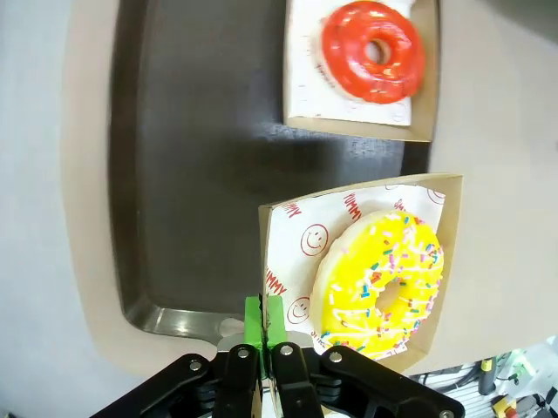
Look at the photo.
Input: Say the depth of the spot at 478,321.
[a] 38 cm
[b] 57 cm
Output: a
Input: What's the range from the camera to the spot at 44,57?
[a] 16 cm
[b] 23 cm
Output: b
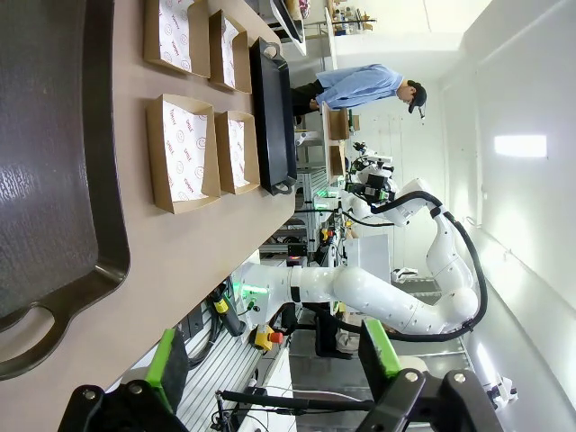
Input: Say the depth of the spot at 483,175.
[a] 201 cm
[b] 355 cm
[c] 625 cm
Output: b
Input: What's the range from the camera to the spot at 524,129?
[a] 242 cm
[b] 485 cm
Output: a
